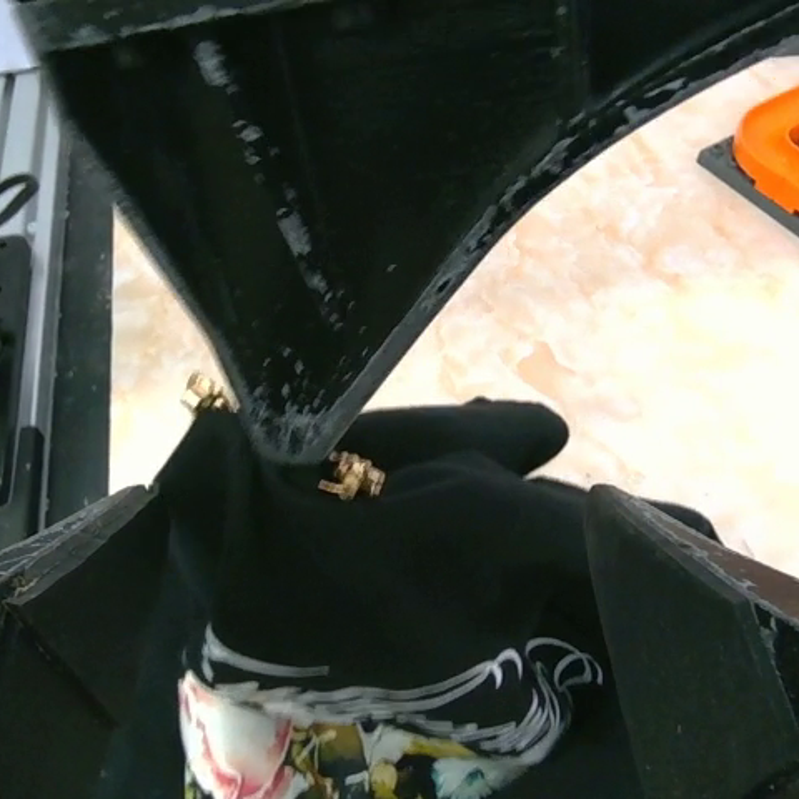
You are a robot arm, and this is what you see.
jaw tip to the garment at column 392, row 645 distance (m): 0.034
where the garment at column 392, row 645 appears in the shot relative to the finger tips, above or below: below
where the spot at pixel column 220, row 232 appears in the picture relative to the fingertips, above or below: above
